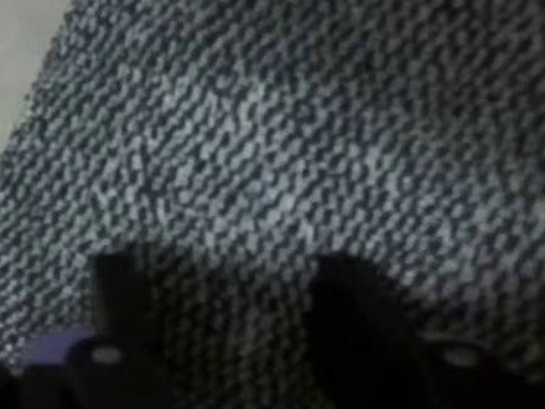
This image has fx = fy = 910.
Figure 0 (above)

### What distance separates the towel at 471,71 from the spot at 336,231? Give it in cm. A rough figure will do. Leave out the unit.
3

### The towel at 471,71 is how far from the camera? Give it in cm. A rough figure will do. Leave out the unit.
16

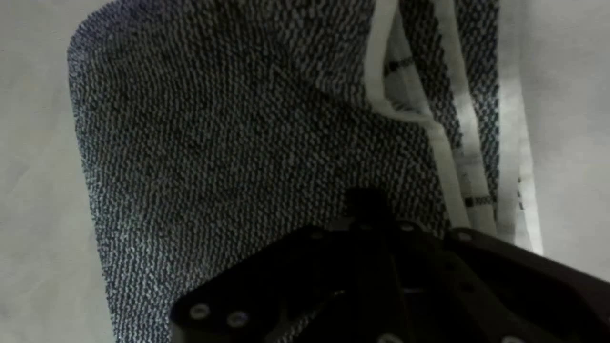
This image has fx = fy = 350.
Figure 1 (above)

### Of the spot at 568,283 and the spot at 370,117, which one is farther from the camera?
spot at 370,117

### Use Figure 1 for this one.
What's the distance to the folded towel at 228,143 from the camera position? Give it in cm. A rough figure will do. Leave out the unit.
18

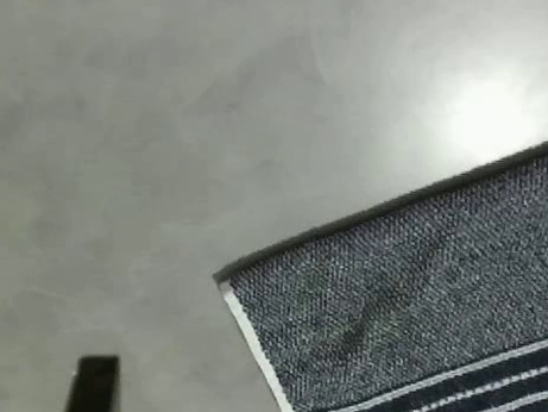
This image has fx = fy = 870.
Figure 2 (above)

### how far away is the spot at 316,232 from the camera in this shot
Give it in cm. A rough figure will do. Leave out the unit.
53

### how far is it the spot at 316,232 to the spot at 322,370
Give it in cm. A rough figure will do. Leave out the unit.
9

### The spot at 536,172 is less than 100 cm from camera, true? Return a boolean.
true

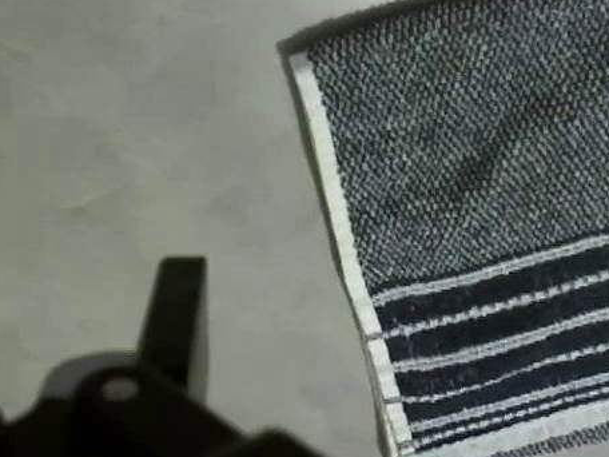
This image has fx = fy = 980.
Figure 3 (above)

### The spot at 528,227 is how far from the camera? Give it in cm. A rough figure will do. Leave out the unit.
42

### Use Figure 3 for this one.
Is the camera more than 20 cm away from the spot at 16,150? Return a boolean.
true

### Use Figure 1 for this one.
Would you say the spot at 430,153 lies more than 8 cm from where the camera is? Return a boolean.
true

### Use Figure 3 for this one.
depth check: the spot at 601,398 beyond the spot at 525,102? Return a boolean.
true

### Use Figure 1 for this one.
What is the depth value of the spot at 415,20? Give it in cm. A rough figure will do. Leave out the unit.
15

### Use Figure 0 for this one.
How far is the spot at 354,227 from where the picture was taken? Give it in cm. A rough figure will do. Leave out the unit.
16

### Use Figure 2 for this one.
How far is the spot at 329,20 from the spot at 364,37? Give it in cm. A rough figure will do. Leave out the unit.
2

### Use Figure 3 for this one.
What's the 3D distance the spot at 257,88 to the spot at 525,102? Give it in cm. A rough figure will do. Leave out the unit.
11

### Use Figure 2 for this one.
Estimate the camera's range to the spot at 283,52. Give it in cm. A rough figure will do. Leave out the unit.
49

